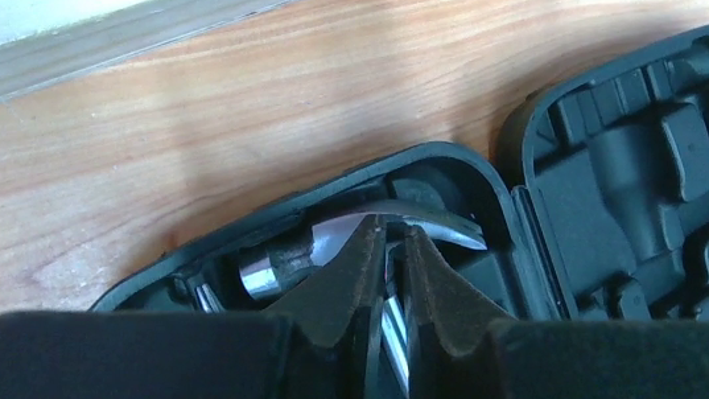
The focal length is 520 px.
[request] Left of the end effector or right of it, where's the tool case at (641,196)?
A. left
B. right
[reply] B.
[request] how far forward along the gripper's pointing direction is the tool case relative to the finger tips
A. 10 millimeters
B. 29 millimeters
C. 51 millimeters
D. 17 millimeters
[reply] C.
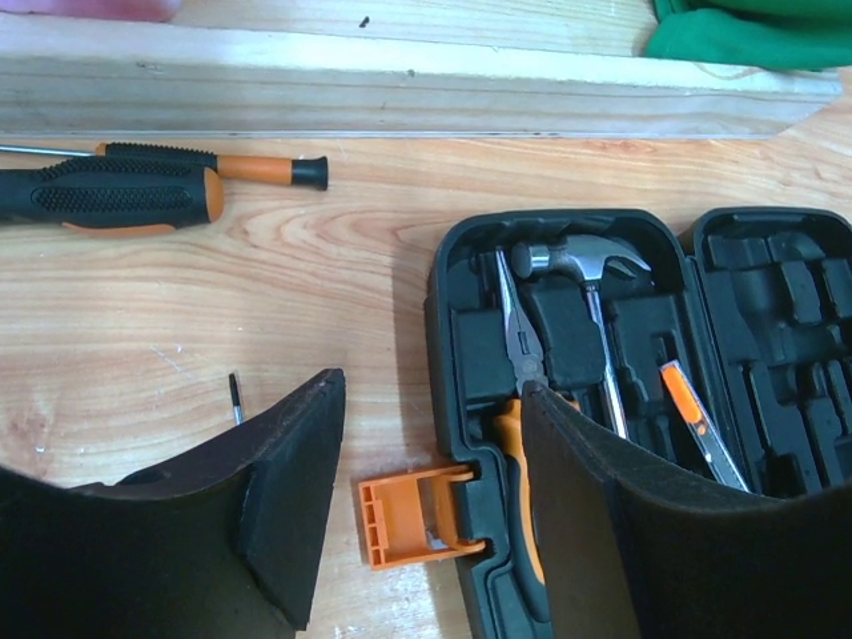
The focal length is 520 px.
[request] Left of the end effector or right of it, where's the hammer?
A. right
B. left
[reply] A.
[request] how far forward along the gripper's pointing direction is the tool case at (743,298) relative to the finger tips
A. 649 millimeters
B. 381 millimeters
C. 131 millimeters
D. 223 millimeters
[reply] C.
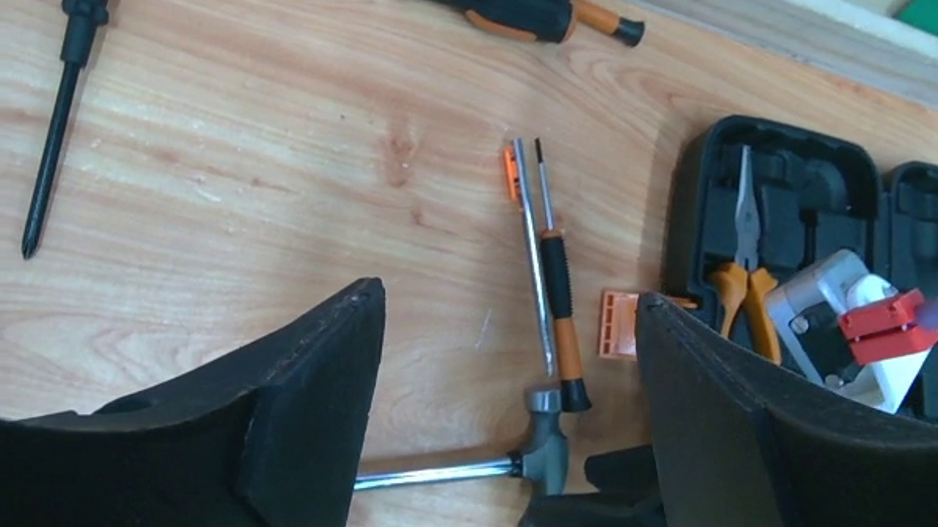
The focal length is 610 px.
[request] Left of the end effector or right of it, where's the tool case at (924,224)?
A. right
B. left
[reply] A.
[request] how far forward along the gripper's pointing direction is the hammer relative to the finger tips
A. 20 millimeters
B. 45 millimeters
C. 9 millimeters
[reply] A.
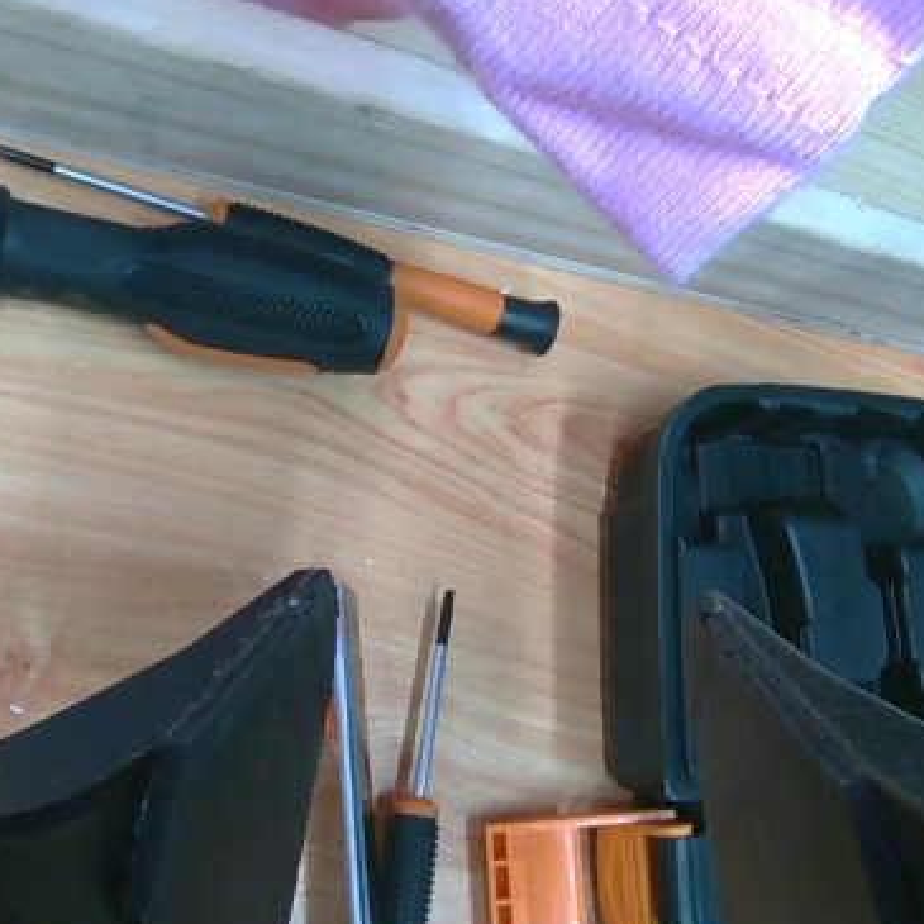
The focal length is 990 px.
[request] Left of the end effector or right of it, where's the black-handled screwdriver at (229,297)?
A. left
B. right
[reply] A.
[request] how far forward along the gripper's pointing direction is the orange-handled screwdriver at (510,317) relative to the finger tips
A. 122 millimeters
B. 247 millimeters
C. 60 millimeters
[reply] A.
